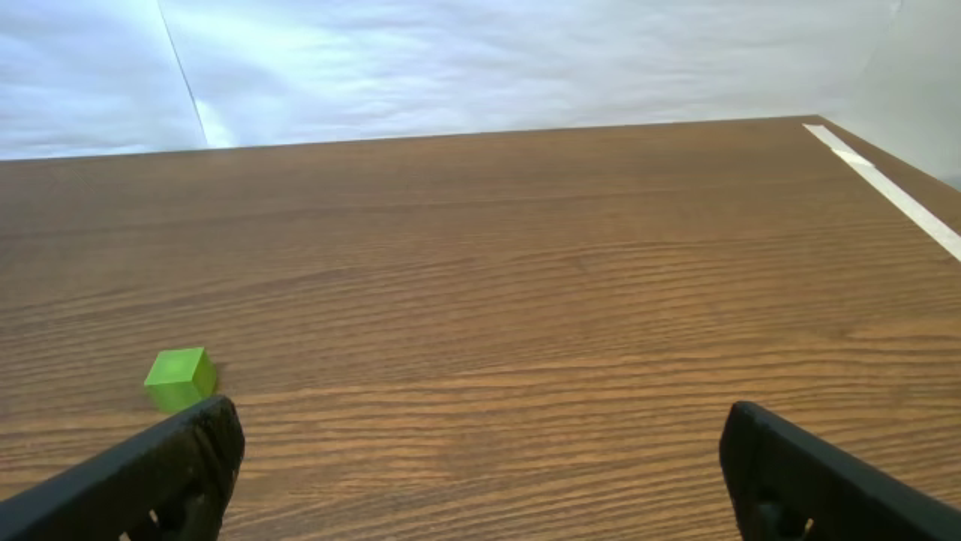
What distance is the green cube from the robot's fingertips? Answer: Approx. 25.7 cm.
